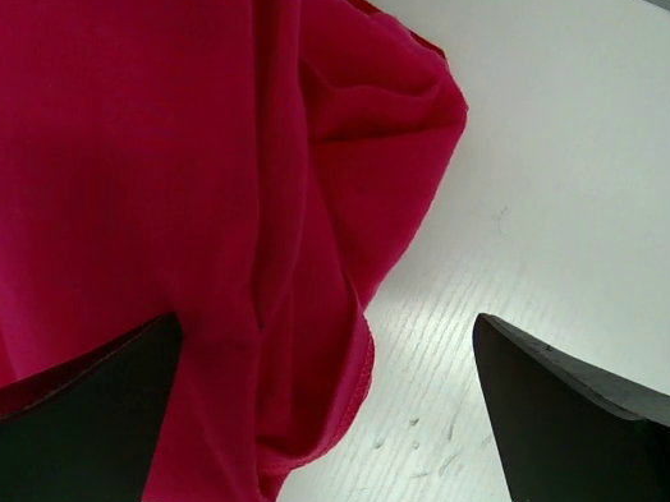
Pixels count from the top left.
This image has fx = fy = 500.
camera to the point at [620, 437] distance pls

7.5 cm

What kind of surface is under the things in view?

A white, scuffed surface

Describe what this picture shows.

A folded, crimson piece of fabric with a stitched edge lies on a white, marked surface, with dark gripper fingers at the lower left and right.

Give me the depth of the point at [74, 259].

14.5 cm

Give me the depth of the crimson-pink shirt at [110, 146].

13.8 cm

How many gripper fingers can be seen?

Two gripper fingers can be seen.

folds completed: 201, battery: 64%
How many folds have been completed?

201 folds

